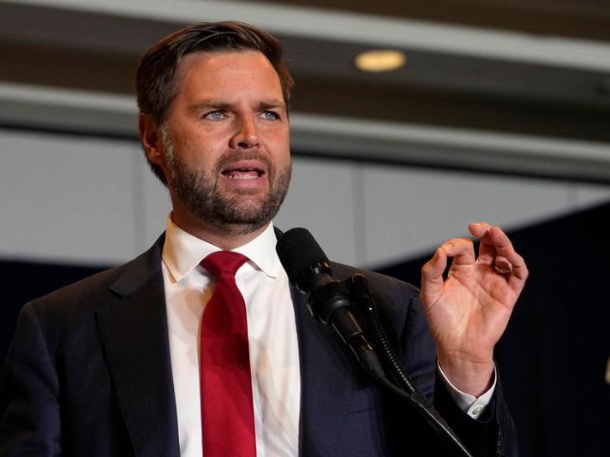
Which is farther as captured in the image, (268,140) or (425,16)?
(425,16)

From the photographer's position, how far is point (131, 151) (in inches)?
503

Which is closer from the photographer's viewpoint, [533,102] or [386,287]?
[386,287]

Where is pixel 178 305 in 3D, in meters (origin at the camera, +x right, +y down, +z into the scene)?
(-0.19, 0.12, 3.92)

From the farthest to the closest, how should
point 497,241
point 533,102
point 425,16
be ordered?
point 533,102 > point 425,16 > point 497,241

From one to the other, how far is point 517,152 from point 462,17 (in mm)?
3499

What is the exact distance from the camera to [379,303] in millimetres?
3865

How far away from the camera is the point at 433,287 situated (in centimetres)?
346

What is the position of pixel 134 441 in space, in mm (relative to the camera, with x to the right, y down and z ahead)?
(-235, 294, 3535)

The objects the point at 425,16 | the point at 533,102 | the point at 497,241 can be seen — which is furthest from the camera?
the point at 533,102

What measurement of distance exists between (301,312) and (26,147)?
339 inches

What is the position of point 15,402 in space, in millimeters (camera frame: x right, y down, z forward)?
(-421, 254, 3724)

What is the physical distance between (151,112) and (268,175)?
0.49 m

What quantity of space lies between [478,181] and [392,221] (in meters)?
0.67

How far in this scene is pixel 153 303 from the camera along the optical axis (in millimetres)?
3844

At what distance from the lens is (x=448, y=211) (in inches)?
548

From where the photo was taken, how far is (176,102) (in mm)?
4101

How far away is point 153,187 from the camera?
12.5 meters

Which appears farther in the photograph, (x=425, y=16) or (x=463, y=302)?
(x=425, y=16)

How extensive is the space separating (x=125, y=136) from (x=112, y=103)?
28 cm

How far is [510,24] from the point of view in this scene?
1082 centimetres

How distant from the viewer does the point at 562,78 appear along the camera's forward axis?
12.3 metres

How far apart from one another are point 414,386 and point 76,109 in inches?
373
